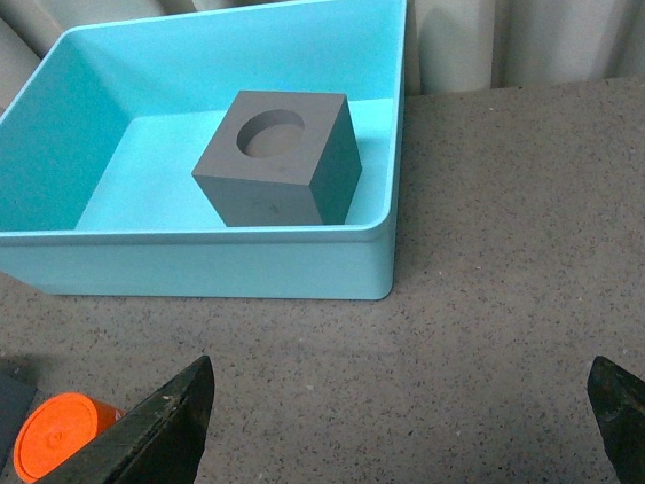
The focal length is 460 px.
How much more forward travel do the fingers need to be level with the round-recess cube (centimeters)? 22.7
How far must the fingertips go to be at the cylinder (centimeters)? 21.3
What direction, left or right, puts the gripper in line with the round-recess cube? left
